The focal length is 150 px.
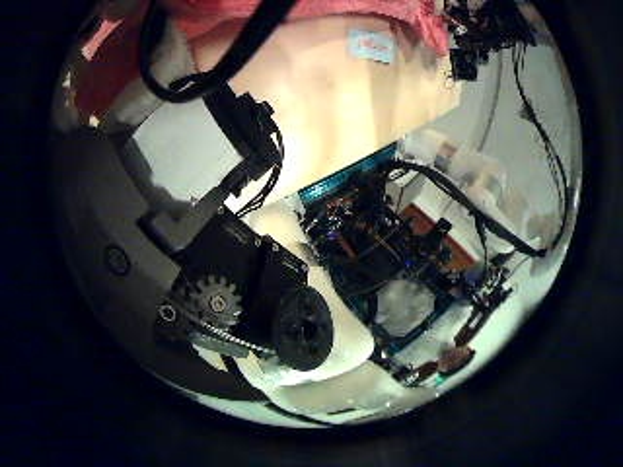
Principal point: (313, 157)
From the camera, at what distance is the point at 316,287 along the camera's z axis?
0.148 m

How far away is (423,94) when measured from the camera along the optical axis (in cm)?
29.3

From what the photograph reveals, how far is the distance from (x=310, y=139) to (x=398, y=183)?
108.7 cm

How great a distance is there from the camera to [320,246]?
2.116 ft

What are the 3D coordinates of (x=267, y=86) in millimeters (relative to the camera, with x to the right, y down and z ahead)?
(-53, -82, 156)

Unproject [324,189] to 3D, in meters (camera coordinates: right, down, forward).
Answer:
(0.026, 0.081, 0.366)

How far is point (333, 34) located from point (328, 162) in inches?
7.80

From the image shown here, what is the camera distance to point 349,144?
0.261 meters

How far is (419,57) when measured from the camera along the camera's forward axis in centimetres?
23.0

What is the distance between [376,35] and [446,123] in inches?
44.02

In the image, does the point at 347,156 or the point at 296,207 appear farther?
the point at 296,207

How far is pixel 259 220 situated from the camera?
0.237 m

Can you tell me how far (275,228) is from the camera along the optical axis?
0.220 metres

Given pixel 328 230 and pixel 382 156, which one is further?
pixel 328 230

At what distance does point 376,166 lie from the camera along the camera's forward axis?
425 mm

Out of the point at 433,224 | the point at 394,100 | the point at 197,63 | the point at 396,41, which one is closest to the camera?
the point at 197,63

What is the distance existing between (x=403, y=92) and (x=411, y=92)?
3.2 cm

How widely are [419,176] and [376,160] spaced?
0.956m

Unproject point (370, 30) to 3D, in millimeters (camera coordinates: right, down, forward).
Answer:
(85, -191, 166)

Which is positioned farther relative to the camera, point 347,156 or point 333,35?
point 347,156

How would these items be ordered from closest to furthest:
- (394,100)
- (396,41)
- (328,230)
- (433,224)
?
(396,41), (394,100), (328,230), (433,224)

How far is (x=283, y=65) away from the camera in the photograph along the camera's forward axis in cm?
15.1

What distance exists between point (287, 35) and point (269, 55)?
0.031 meters
